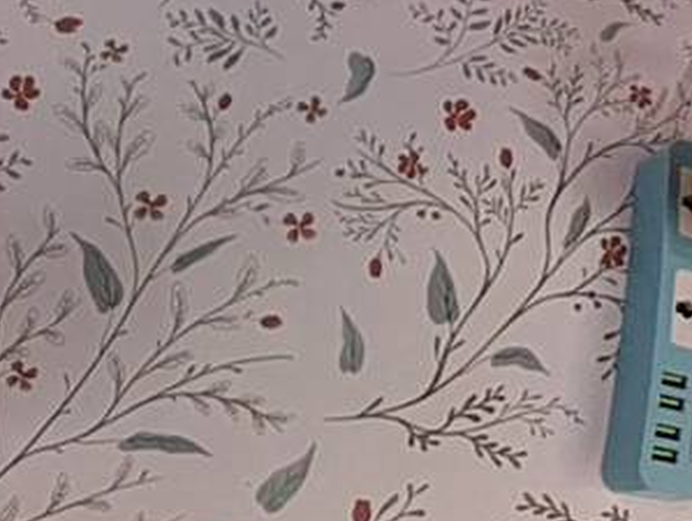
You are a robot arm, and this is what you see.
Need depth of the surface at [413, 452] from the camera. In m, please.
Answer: Its depth is about 0.313 m.
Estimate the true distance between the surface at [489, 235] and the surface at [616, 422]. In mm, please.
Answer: Somewhere around 99 mm.
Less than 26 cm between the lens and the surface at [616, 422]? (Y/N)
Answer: N
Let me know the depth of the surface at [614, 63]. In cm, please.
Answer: 38.5 cm or so.
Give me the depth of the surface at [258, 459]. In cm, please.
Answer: Its depth is about 30.0 cm.
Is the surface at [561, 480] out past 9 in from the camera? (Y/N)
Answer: Y
